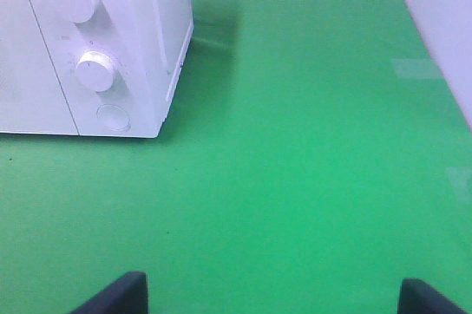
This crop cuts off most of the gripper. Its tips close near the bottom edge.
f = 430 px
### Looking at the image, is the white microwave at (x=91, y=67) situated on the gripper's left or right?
left

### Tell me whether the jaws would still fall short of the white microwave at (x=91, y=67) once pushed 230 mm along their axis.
yes

